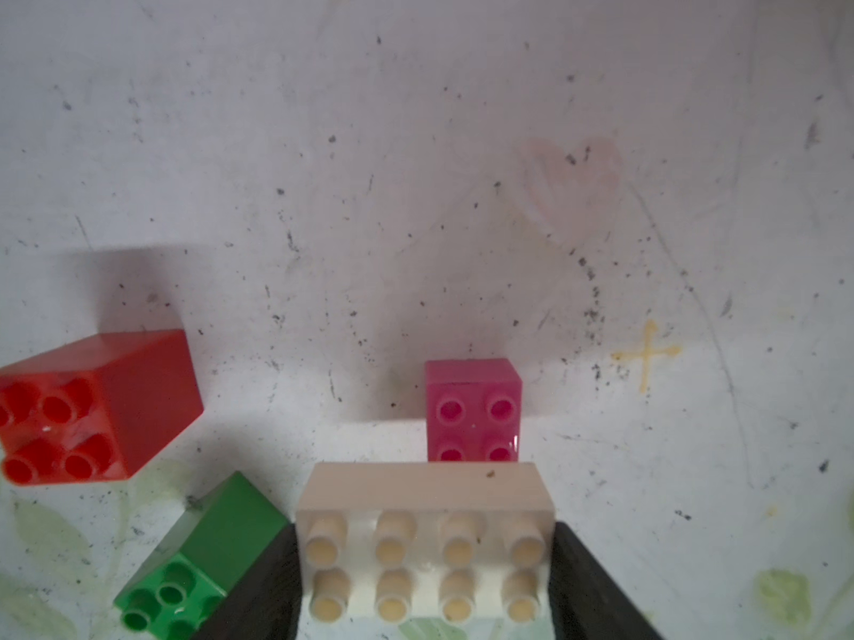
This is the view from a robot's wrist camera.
The pink brick at x=472, y=406 - right of the hand or not?
A. No
B. Yes
-> B
In the direction the gripper is pointing, how far off is the pink brick at x=472, y=406?
A. 3 cm
B. 2 cm
-> A
how far r the fingers from the white brick at x=425, y=545
A. 1 cm
B. 2 cm
-> A
In the wrist camera image, does the gripper need to move up or down to point straight at the pink brick at x=472, y=406?
A. up
B. down
-> A
